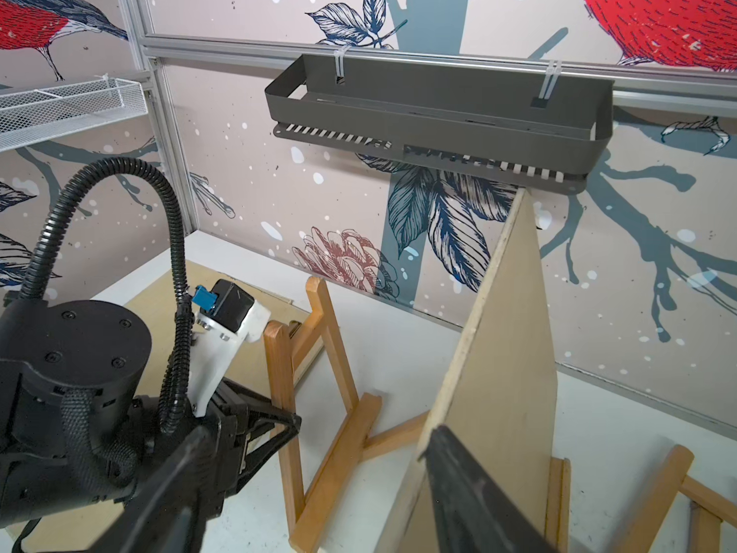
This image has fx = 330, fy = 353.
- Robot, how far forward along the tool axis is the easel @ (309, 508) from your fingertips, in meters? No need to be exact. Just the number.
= 0.15
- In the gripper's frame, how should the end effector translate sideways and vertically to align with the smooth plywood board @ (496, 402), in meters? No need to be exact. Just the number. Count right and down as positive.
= [0.12, 0.11]
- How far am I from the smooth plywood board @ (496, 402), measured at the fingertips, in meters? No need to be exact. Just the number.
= 0.19
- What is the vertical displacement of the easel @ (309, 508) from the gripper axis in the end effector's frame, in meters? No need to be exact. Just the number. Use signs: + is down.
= 0.32
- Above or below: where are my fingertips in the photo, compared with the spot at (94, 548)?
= above
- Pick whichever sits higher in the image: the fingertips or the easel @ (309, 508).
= the fingertips
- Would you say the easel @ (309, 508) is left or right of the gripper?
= left
